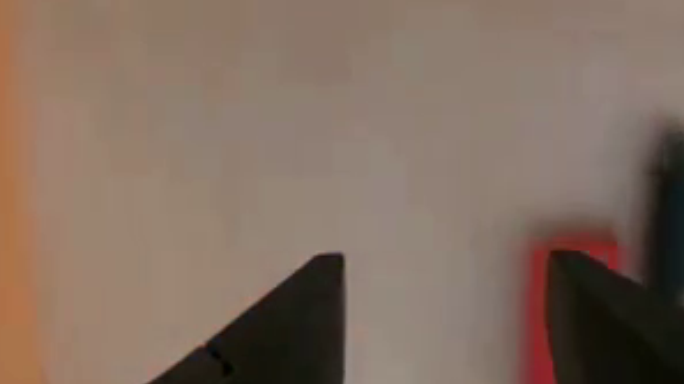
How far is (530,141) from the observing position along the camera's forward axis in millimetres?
151

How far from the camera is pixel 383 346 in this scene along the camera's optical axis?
17.7 centimetres

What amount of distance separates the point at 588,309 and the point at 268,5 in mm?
82

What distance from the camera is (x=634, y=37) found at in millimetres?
140

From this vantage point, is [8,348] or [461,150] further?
[8,348]

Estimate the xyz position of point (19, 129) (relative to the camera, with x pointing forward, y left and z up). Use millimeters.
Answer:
(150, 64, 13)

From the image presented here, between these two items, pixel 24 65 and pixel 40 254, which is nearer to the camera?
pixel 24 65

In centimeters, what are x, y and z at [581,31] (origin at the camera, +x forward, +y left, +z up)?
(14.0, -4.6, 3.1)

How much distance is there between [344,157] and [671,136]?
0.067m

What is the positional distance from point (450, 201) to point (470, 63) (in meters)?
0.031

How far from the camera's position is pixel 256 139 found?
0.496ft

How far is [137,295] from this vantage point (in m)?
0.170

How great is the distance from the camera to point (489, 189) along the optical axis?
156mm

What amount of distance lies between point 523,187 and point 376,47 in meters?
0.044

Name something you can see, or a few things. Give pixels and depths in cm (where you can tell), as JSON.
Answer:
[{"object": "dark crayon", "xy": [680, 205], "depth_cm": 15.2}, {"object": "red eraser", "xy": [540, 327]}]

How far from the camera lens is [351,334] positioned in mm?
175

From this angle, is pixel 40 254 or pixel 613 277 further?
pixel 40 254

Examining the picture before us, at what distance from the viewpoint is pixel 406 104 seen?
0.147 metres
